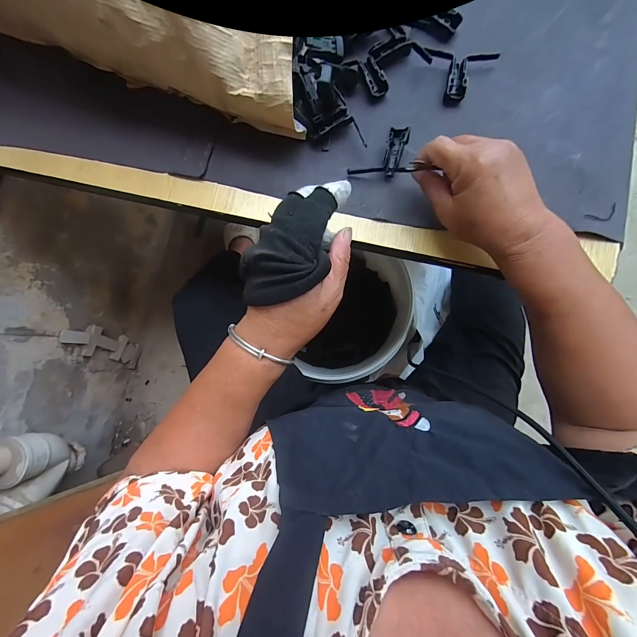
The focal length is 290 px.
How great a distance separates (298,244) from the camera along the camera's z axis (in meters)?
0.200

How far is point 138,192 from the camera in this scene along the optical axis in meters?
0.319

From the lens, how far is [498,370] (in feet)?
1.468

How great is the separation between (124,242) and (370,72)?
0.650 meters

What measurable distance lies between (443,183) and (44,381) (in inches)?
30.34

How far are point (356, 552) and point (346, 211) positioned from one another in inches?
11.30

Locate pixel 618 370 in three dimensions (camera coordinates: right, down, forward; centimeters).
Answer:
(23.2, 4.0, 22.1)

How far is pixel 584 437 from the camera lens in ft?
0.797

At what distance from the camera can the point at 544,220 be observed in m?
0.229

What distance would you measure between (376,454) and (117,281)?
742 mm

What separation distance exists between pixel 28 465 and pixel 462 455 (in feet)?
2.252

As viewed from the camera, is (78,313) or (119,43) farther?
(78,313)

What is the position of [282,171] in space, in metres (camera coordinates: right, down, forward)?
(-0.039, -0.162, 0.314)

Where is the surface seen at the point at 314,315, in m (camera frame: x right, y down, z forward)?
(-0.003, -0.002, 0.220)

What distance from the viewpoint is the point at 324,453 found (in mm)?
218

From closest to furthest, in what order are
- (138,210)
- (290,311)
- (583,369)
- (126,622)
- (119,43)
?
(126,622)
(290,311)
(583,369)
(119,43)
(138,210)

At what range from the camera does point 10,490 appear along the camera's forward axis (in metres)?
0.501

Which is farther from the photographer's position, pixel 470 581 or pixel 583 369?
pixel 583 369

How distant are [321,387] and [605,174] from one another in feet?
1.363

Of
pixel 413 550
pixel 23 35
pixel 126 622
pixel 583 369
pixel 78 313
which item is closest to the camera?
pixel 126 622

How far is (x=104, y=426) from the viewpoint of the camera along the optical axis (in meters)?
0.754

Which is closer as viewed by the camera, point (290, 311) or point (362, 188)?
point (290, 311)

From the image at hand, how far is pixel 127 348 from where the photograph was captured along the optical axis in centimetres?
78.0
